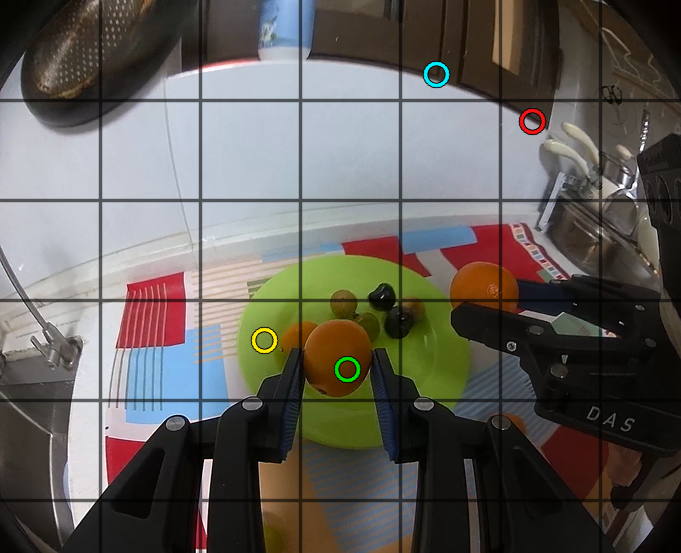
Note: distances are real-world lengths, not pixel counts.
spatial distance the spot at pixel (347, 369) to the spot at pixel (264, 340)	142 mm
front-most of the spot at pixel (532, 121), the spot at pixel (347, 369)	the spot at pixel (347, 369)
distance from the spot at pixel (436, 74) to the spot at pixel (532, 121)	220 mm
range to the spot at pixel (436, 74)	286 mm
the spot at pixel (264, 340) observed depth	227 mm
